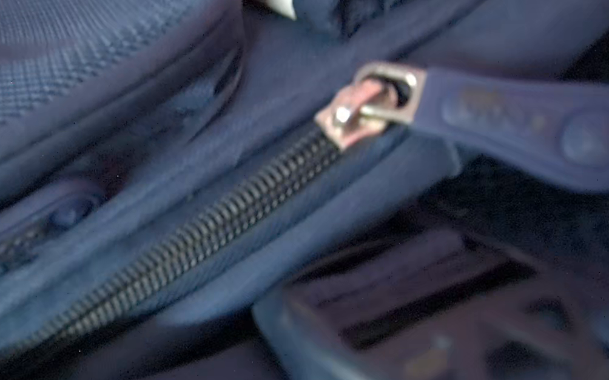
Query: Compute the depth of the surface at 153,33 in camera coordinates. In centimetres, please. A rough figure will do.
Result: Roughly 8 centimetres.
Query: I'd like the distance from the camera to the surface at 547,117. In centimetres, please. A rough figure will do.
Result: Maybe 7 centimetres.
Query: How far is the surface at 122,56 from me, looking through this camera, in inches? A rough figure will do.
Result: Its depth is about 3 inches.
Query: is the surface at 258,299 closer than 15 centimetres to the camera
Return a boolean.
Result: true
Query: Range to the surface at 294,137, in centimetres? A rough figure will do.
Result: Somewhere near 8 centimetres.
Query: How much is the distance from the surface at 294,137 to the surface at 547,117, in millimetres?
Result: ~39 millimetres
